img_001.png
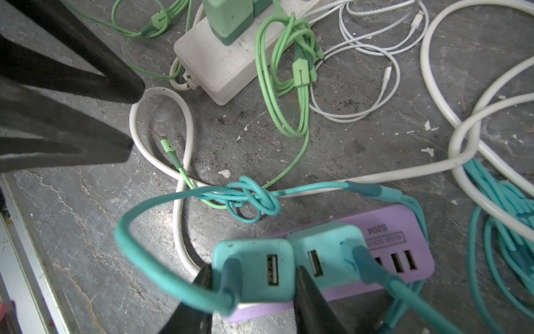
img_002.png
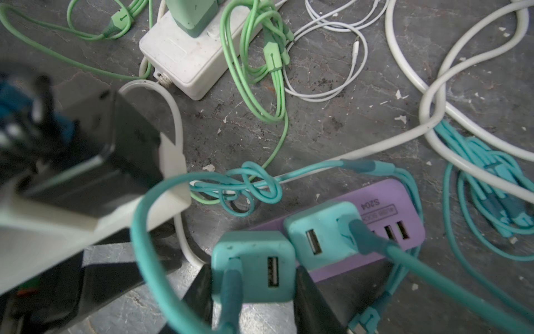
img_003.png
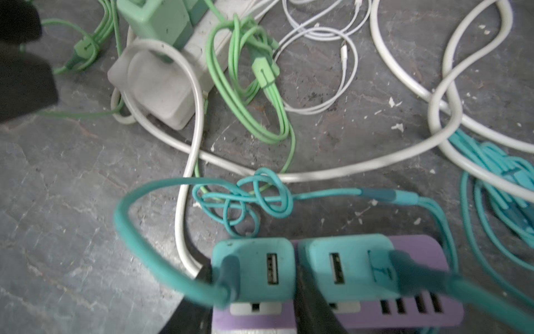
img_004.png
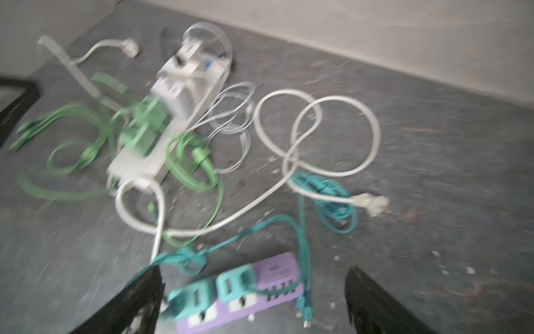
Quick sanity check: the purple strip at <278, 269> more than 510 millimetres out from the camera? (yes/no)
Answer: No.
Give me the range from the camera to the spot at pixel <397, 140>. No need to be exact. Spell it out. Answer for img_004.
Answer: Three hundred sixty-six millimetres.
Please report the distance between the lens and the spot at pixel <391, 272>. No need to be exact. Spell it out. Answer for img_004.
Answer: Two hundred seventy millimetres.
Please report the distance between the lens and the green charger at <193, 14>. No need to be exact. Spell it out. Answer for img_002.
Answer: One hundred sixty-seven millimetres.
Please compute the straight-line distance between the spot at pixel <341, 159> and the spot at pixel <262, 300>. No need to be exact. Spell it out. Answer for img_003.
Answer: One hundred thirty-five millimetres.
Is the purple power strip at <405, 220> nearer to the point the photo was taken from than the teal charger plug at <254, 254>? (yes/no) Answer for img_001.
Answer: No.
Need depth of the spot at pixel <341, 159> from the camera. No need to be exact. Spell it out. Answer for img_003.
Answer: One hundred seventy-four millimetres.
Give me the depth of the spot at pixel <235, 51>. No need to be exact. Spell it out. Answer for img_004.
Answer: Four hundred seventy-two millimetres.
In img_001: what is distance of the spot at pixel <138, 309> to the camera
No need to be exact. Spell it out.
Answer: One hundred seventy-four millimetres.
